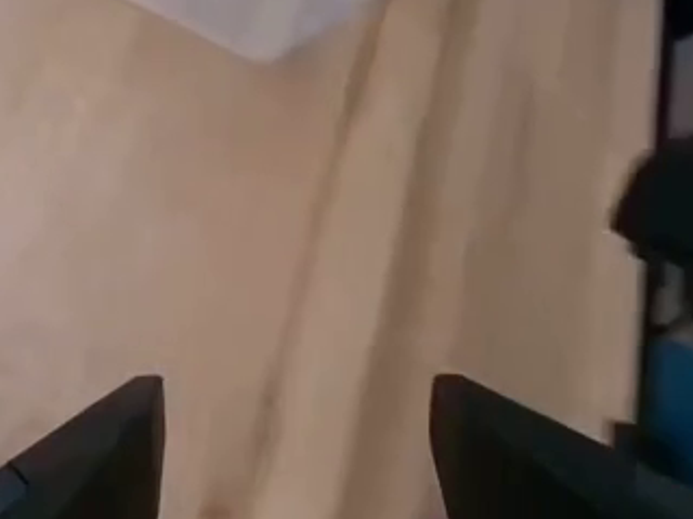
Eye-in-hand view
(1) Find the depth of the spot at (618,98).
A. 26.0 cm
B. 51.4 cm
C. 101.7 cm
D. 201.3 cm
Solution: B
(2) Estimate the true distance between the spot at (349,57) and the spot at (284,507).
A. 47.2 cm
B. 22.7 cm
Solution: B
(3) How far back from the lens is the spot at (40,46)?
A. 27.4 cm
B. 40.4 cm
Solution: A
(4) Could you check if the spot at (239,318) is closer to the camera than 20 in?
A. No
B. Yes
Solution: B
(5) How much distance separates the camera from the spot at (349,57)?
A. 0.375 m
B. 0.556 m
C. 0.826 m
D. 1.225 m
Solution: A
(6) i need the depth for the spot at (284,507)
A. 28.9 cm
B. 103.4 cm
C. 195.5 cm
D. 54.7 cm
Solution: A
